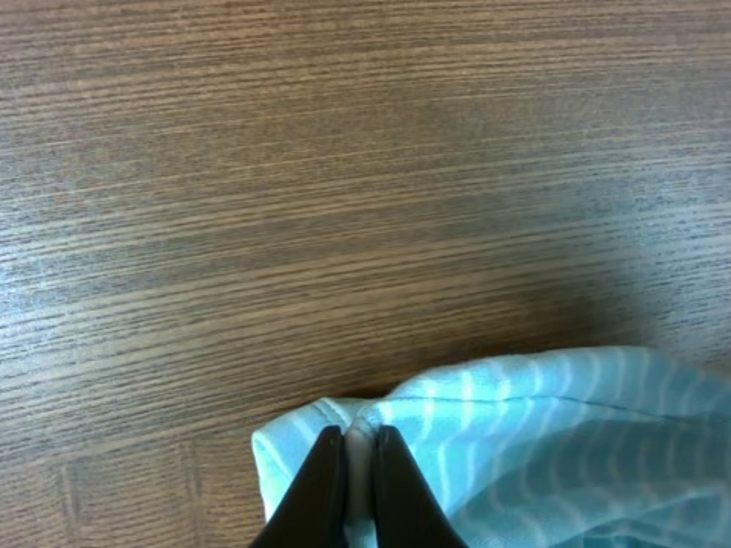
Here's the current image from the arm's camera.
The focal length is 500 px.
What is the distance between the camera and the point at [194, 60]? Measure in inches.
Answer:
6 in
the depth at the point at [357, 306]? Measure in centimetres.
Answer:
16 cm
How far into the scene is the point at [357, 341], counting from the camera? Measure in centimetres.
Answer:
16 cm
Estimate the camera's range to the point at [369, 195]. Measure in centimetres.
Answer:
16 cm
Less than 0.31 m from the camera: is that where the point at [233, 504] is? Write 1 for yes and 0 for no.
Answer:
1
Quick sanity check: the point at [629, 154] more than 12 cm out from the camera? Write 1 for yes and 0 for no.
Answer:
1
